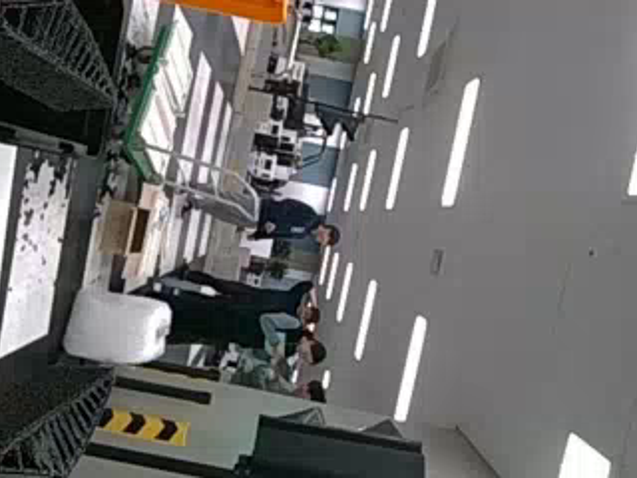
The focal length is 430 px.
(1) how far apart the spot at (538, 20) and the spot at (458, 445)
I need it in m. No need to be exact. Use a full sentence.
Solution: The segment joining the spot at (538, 20) and the spot at (458, 445) has a length of 3.3 m.
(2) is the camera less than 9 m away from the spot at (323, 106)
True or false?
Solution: True.
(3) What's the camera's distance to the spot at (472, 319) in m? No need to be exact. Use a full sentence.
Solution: In camera coordinates, the spot at (472, 319) has a depth of 3.5 m.
